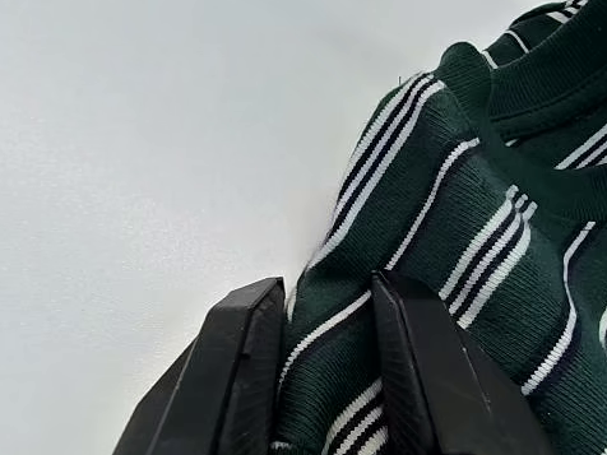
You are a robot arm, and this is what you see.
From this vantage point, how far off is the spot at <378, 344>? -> 3 inches
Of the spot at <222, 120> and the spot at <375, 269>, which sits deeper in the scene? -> the spot at <222, 120>
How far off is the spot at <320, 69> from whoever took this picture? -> 6 inches
